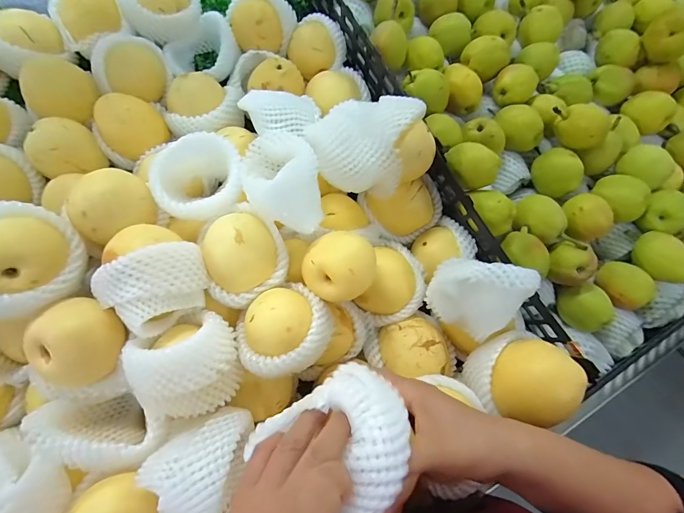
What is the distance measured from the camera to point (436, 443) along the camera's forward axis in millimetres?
240

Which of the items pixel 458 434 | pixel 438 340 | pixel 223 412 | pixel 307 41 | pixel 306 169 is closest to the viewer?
pixel 458 434

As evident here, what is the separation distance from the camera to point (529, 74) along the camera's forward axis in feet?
1.686

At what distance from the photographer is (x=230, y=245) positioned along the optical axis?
357 millimetres

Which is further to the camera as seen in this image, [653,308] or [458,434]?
[653,308]

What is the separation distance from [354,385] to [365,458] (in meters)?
0.045

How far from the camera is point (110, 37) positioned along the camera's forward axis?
1.575 ft

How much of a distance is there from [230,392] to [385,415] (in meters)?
0.183

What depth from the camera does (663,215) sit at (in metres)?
0.482

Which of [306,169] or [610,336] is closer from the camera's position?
[306,169]

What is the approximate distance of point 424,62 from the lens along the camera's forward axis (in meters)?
0.504

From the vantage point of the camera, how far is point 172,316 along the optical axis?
353 millimetres

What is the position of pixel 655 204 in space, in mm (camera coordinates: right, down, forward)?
(427, -71, 486)

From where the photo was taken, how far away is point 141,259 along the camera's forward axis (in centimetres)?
32.3

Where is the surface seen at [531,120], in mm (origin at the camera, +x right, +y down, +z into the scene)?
(263, -189, 495)

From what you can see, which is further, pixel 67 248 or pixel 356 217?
pixel 356 217

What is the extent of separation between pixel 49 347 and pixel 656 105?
0.822 meters

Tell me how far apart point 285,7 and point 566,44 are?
19.74 inches

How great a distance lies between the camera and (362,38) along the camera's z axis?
490mm

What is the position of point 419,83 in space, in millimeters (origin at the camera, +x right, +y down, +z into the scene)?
(103, -232, 478)

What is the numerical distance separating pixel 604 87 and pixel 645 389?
1.450 metres

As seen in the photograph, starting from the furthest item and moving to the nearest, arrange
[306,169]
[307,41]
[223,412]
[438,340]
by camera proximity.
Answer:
1. [307,41]
2. [438,340]
3. [306,169]
4. [223,412]

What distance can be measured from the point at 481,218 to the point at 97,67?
539mm
